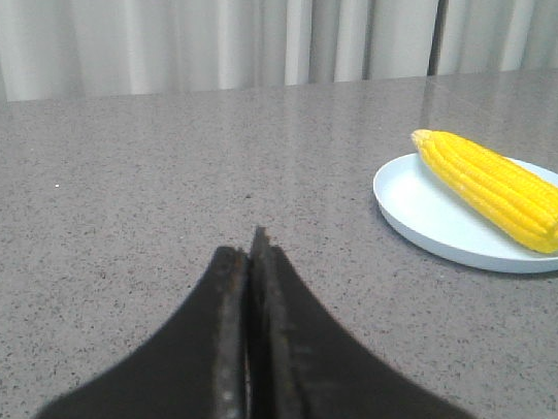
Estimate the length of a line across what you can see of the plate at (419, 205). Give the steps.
Actual size ≈ 15.8 cm
Edges: (374, 177), (555, 270)
Apparent size = √((555 − 374)² + (270 − 177)²) = 203 px
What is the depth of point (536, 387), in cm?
28.3
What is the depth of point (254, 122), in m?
0.65
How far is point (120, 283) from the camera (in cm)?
36.6
